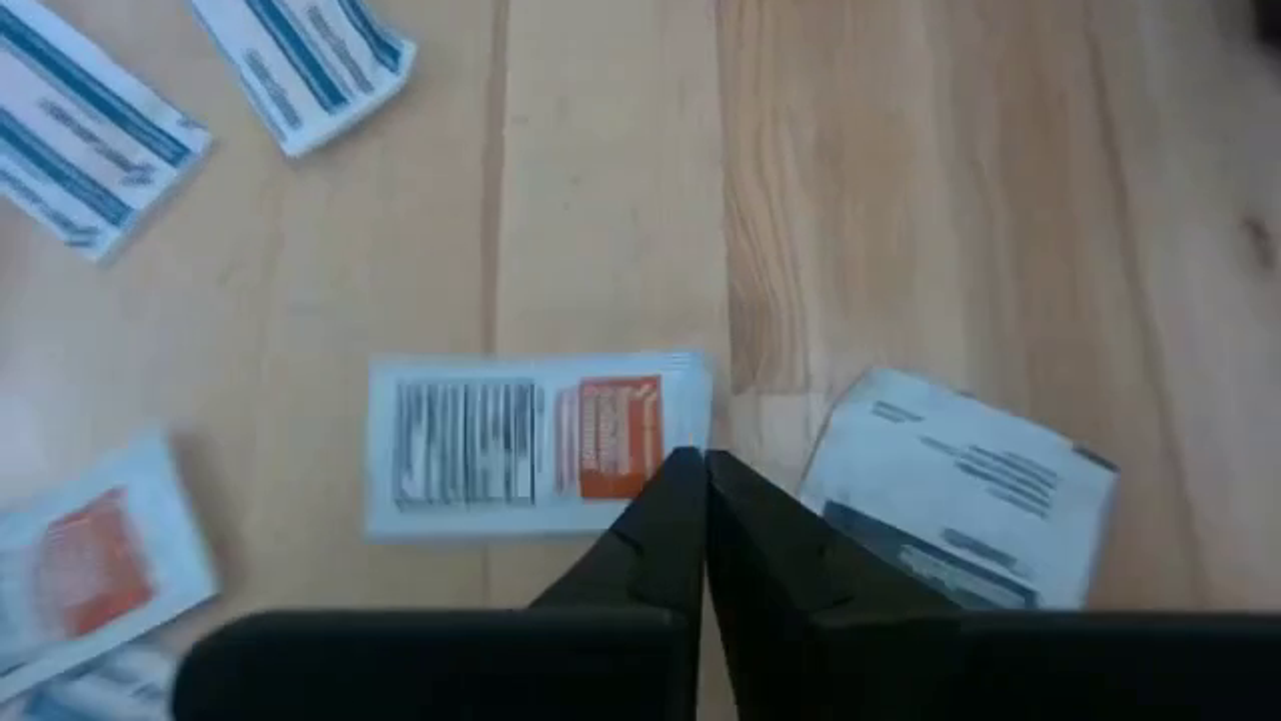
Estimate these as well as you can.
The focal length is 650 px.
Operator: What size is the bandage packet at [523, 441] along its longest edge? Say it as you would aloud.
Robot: Fifty-nine millimetres.
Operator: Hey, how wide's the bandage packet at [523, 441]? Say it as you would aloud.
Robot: Thirty millimetres.
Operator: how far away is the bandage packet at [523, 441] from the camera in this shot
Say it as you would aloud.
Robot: One hundred thirteen millimetres.
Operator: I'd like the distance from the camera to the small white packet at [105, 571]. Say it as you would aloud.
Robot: One hundred nine millimetres.
